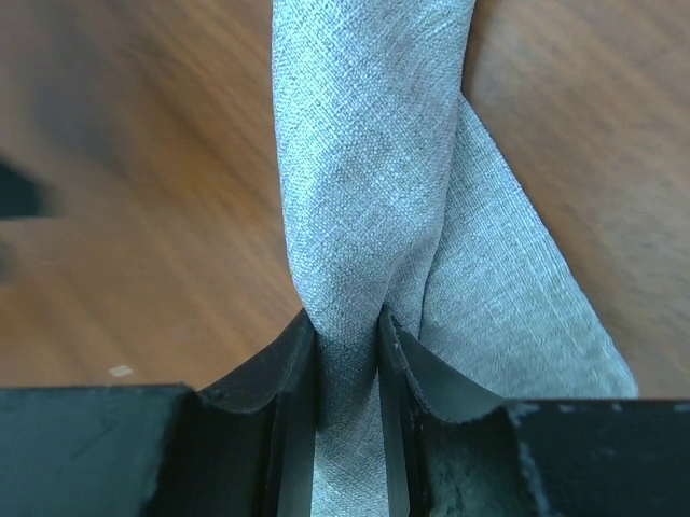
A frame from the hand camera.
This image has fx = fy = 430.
(1) For alignment with the cloth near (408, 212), is a rightward move of the end effector required? Answer in JSON.
Solution: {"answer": true}
(2) Find the distance between the cloth and the camera. [cm] A rough figure will do. Answer in JSON.
Solution: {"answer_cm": 12}
